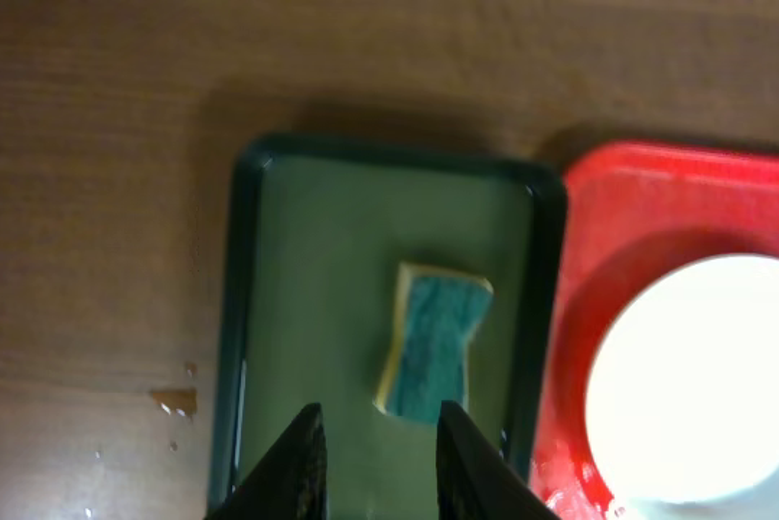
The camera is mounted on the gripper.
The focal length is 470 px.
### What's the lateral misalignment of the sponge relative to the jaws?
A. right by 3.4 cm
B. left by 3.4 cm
A.

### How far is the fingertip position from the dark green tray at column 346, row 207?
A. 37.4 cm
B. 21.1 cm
B.

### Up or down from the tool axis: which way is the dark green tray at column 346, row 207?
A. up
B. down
B.

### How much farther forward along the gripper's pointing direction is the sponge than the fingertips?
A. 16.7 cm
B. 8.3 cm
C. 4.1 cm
A.

